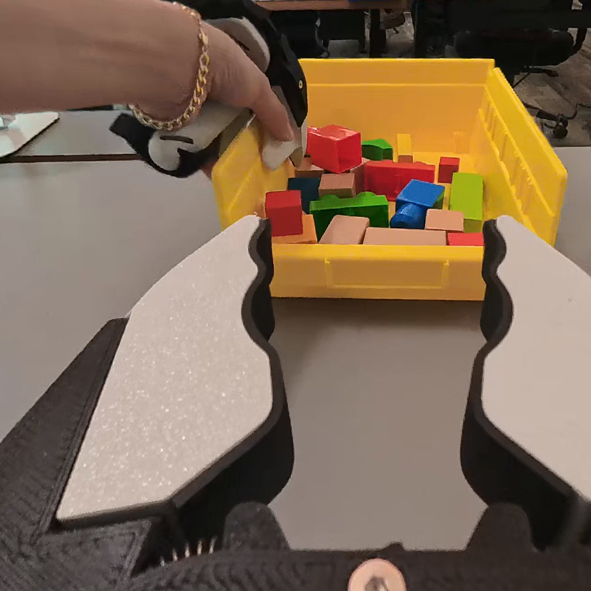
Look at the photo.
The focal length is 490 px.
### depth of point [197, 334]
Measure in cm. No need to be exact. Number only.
9

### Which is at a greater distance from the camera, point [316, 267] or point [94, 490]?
point [316, 267]

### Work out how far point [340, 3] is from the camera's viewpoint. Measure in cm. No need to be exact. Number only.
148

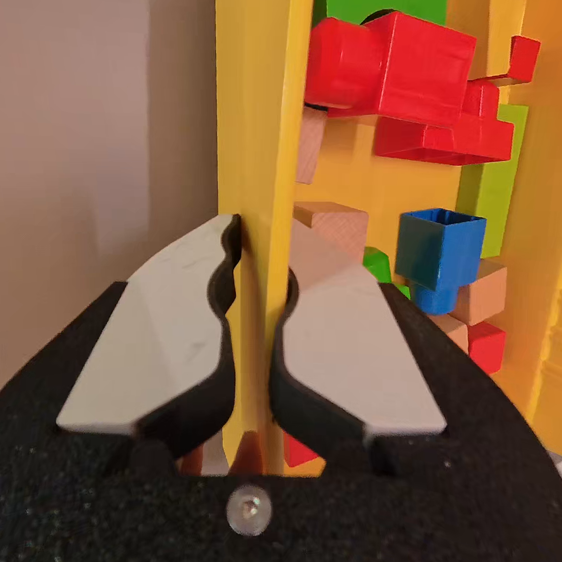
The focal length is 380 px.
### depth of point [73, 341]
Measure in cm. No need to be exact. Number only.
8

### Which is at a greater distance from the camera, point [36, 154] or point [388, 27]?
point [36, 154]

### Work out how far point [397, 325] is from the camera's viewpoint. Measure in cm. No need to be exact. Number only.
8

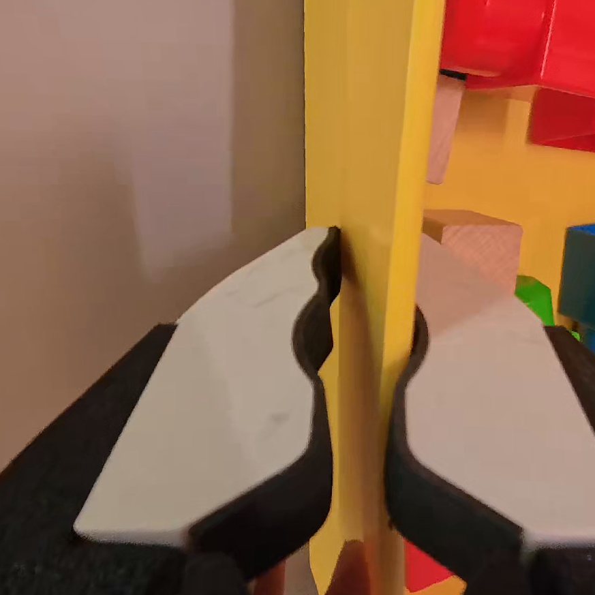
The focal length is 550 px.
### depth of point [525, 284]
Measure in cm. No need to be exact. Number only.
19

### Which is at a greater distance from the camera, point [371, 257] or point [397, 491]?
point [371, 257]

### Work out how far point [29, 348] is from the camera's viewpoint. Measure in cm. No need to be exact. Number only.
17

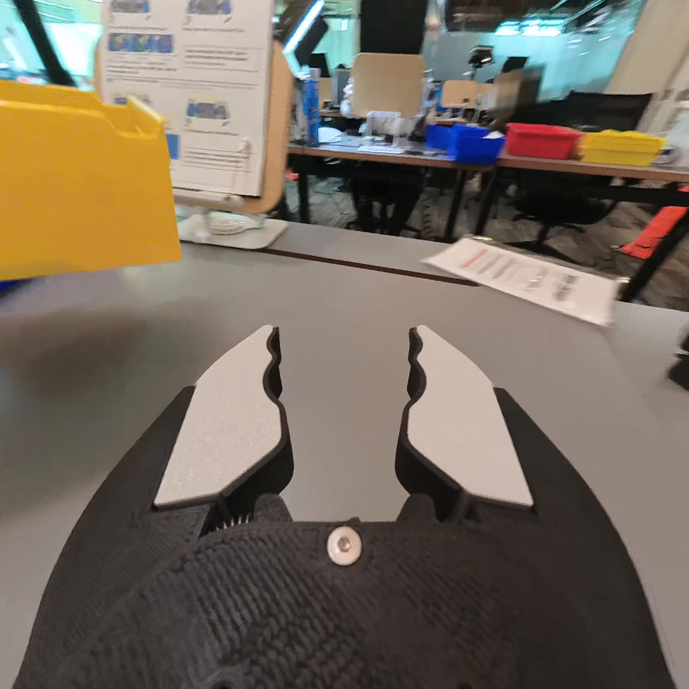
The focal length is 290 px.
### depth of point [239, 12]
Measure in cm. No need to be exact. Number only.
41

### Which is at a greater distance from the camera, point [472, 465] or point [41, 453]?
point [41, 453]

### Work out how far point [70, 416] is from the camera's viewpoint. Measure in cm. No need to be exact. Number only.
27

